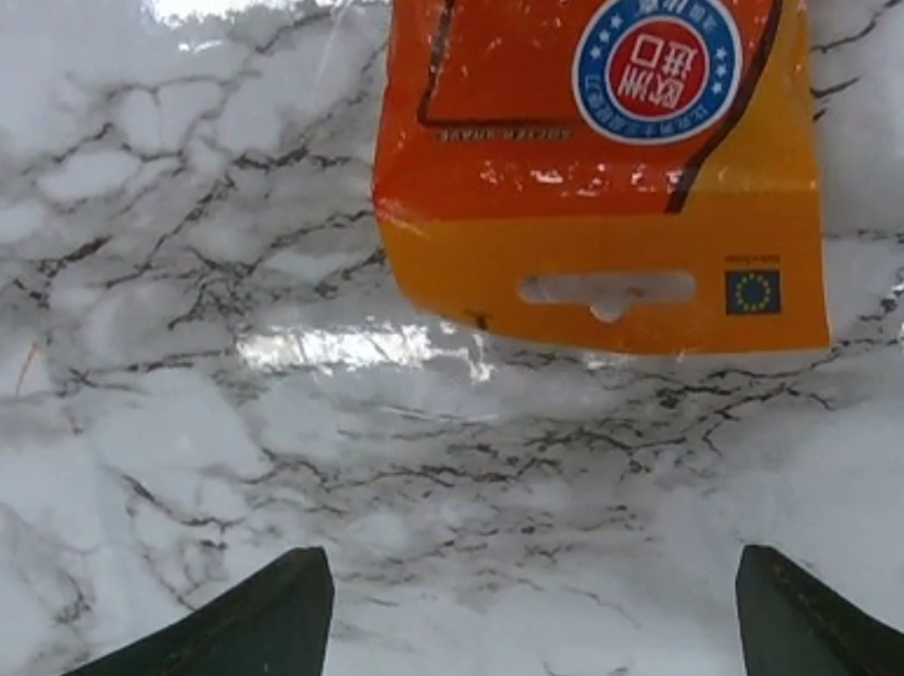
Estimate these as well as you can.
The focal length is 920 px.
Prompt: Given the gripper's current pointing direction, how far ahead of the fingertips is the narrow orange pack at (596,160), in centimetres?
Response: approximately 4.5 centimetres

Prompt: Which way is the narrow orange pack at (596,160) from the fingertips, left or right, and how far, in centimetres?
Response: right 1.1 centimetres

